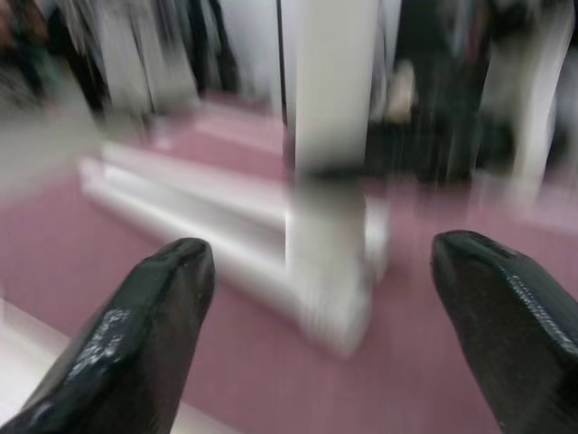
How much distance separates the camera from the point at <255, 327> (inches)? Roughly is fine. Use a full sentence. The camera sees the point at <255, 327> at a depth of 10 inches.
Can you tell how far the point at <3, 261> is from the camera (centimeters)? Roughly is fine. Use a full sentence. The range from the camera to the point at <3, 261> is 36 centimeters.
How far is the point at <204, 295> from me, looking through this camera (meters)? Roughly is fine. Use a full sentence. The distance between the lens and the point at <204, 295> is 0.09 meters.
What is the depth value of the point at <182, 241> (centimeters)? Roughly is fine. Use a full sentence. The z-distance from the camera to the point at <182, 241> is 10 centimeters.
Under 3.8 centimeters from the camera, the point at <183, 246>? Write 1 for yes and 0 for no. 0
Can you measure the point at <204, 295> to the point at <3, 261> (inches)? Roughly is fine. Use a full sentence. In the real scene, the point at <204, 295> and the point at <3, 261> are separated by 15 inches, point to point.
